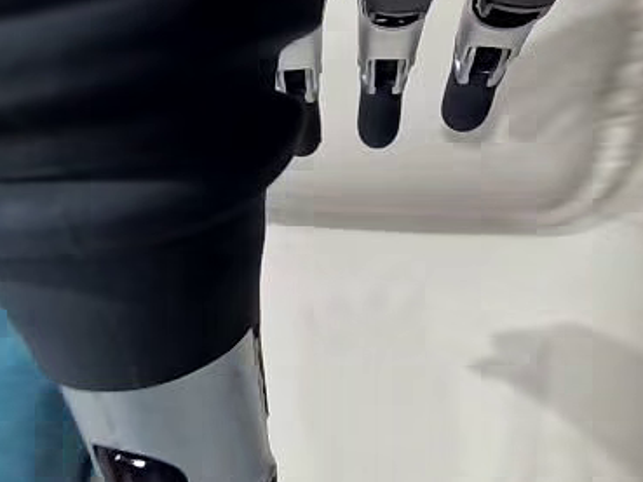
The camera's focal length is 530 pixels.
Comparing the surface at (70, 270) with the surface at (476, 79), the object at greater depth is the surface at (476, 79).
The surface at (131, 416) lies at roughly 7.0 centimetres from the camera.
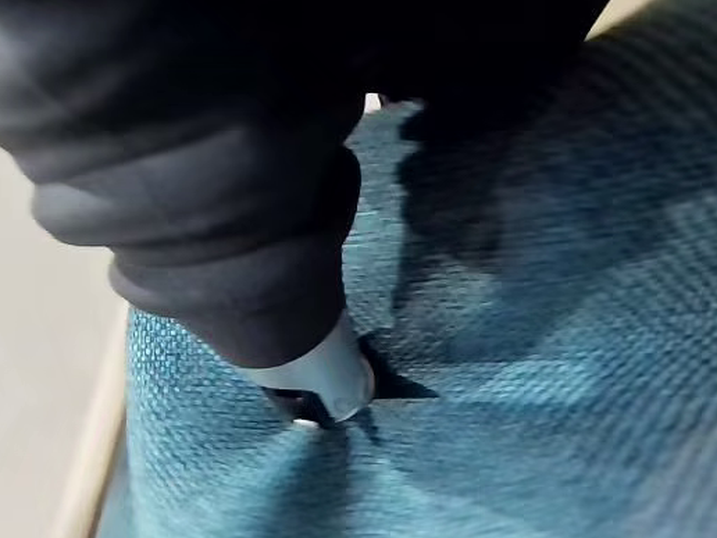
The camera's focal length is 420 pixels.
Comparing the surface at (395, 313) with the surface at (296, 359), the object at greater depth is the surface at (395, 313).
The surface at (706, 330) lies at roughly 10.3 centimetres from the camera.
